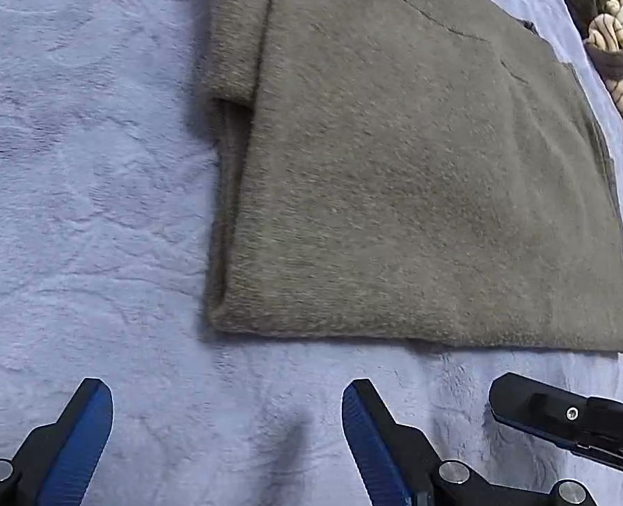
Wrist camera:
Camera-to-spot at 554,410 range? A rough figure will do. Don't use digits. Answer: Seventeen centimetres
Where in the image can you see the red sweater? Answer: Not found
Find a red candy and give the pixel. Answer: No red candy visible
